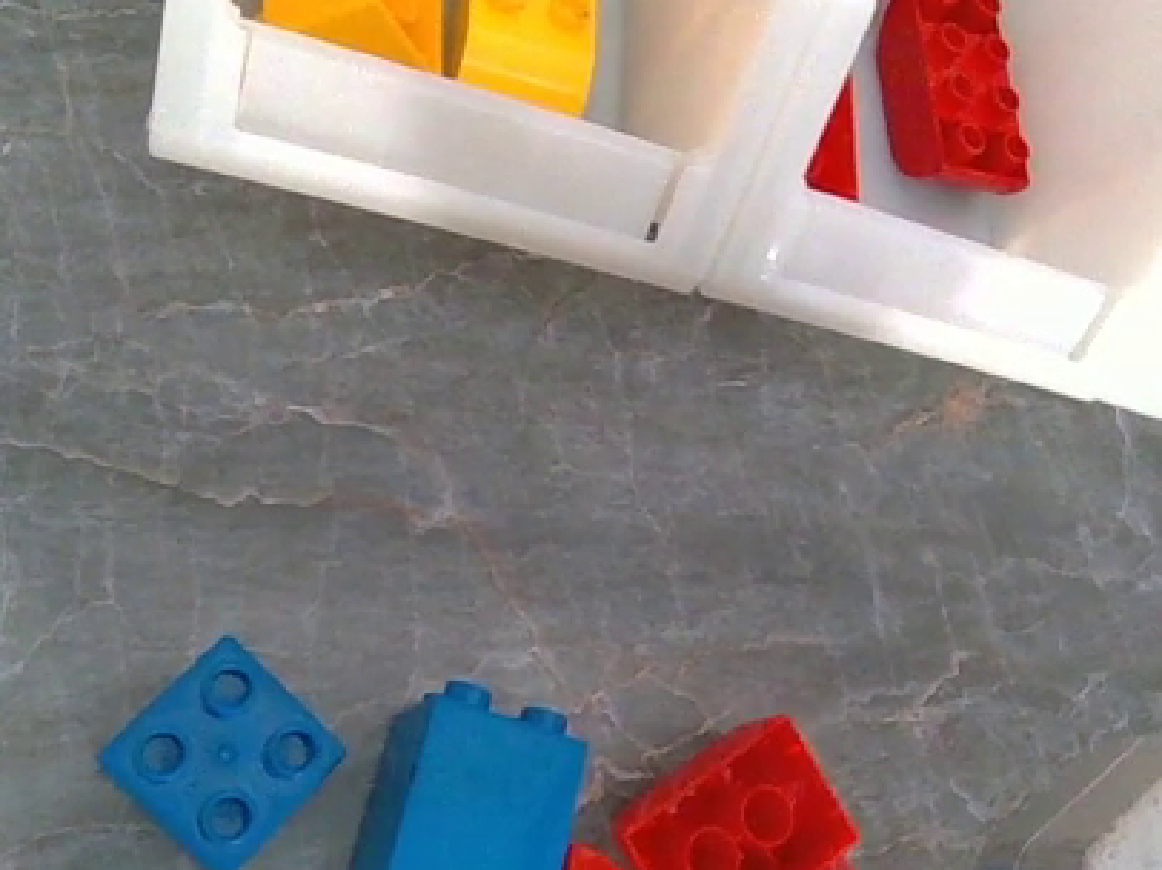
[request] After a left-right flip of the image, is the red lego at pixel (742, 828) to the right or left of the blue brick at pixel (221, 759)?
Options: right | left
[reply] left
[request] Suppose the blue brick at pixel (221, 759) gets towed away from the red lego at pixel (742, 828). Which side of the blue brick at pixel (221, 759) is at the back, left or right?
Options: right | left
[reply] right
